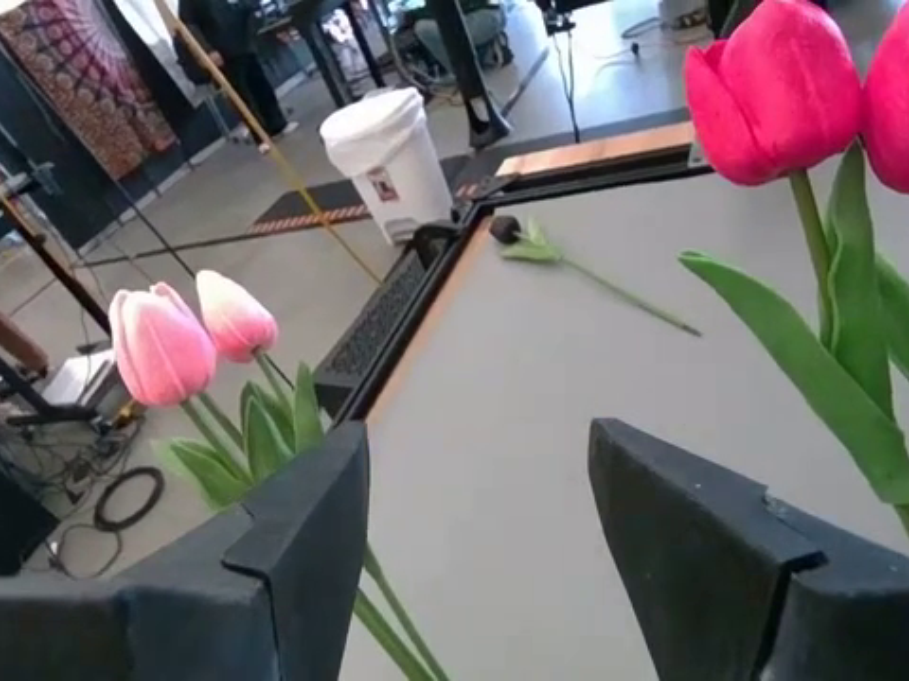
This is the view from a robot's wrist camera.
Compared to the flower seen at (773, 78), is the leaf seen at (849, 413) down or up on screen? Answer in JSON.
=> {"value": "down"}
gripper moves left: farther from the flower? Answer in JSON.
=> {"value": true}
Which side of the leaf are the gripper jaws on in the image, right or left? Answer in JSON.
=> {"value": "left"}
